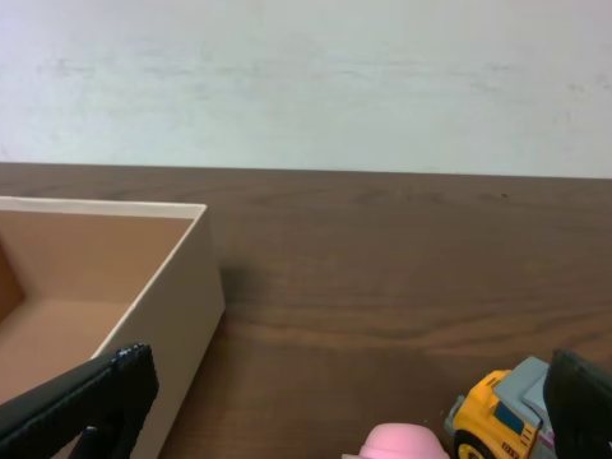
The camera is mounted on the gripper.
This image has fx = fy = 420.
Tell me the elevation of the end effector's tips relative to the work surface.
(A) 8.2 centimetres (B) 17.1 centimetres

B

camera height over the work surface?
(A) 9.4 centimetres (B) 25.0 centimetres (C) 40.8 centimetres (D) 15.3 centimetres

B

